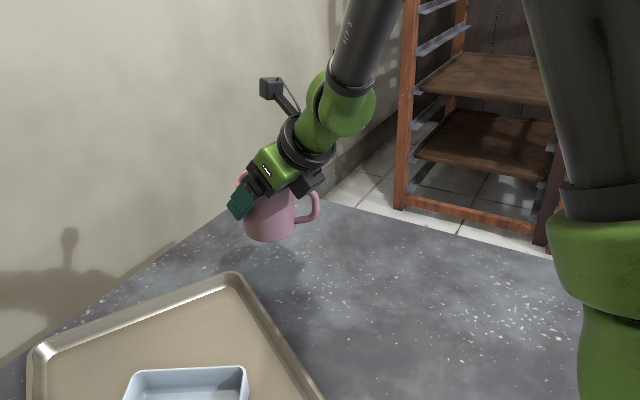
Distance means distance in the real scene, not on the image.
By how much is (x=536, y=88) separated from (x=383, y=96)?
0.81m

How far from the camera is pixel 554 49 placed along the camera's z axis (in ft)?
0.51

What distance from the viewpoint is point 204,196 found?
1.19 metres

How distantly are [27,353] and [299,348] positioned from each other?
336 mm

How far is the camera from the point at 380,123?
7.078 feet

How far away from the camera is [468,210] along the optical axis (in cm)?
153.4

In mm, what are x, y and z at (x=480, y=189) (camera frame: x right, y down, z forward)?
(666, -44, 1788)

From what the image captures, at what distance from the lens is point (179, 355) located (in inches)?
20.36

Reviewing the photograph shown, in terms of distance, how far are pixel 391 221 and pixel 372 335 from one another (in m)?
0.26

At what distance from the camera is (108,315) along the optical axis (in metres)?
0.56

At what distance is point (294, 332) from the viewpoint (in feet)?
1.78

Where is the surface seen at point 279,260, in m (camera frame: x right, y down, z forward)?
(-0.063, 0.094, 0.669)

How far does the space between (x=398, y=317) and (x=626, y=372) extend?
0.41 metres

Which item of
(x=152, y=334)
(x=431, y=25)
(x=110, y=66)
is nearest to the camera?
(x=152, y=334)

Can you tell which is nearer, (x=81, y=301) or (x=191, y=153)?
(x=81, y=301)

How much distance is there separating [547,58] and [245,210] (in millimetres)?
443

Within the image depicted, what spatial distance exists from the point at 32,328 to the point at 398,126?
1.18 meters

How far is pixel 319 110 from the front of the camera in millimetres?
435

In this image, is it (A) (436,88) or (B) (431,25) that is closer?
(A) (436,88)

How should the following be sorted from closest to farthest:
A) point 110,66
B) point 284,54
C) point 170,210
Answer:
1. point 110,66
2. point 170,210
3. point 284,54

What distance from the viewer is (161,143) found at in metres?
1.02

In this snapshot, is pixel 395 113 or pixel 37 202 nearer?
pixel 37 202

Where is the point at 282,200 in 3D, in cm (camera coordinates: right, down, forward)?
(-5.1, 0.1, 58.1)
